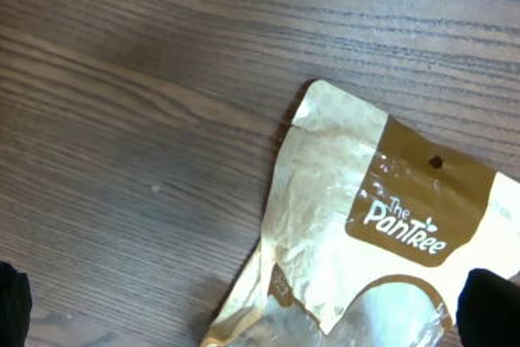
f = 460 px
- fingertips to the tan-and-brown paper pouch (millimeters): 153
